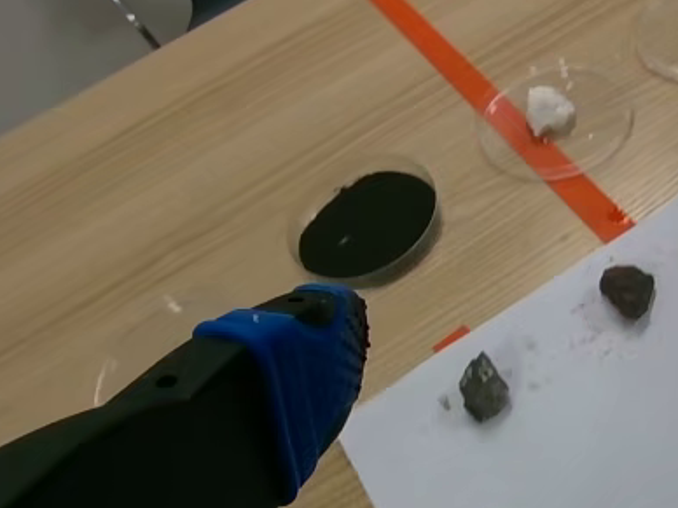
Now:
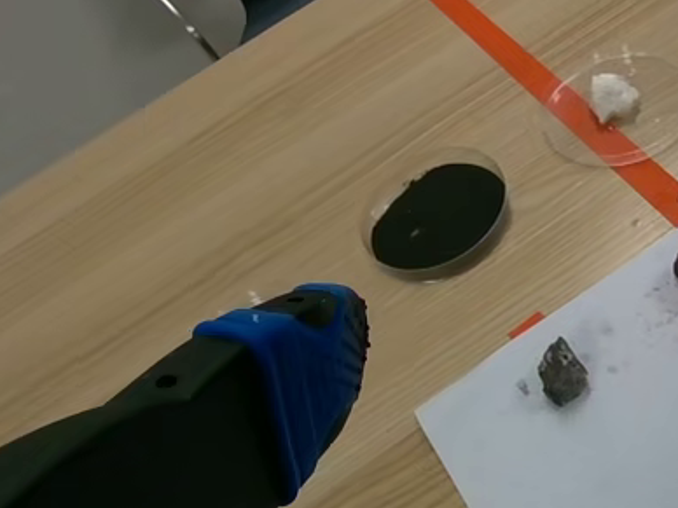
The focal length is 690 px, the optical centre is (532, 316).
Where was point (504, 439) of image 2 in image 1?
[422, 454]
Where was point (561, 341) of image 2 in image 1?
[483, 356]
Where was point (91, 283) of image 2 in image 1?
[2, 282]
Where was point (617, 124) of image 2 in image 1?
[552, 138]
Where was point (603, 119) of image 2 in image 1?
[538, 132]
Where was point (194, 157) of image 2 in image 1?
[120, 154]
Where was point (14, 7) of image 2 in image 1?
out of view
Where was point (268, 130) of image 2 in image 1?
[199, 128]
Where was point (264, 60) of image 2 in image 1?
[199, 55]
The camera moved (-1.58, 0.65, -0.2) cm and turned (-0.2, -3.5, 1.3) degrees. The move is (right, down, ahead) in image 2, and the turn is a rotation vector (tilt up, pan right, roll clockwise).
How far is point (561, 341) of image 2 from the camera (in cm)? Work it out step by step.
In image 1: (483, 356)
Lens distortion: small
Without the rotation = (483, 356) rotated by (0.2, 3.5, -1.3) degrees = (526, 354)
Parallax in x = 526 - 561 = -35 px
Pixels from centre = 526 - 532 = -6 px
Depth = (focal length * move right - pixels from centre * move ahead) / parallax = (690 * (-1.58) - (-6) * (-0.2)) / (-35) = (-1090.2 - 1.2) / (-35) = -1091.4 / (-35) = 31.2 cm
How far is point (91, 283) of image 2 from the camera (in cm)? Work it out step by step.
In image 1: (2, 282)
Lens distortion: too large to triangulate
Depth: about 45.2 cm
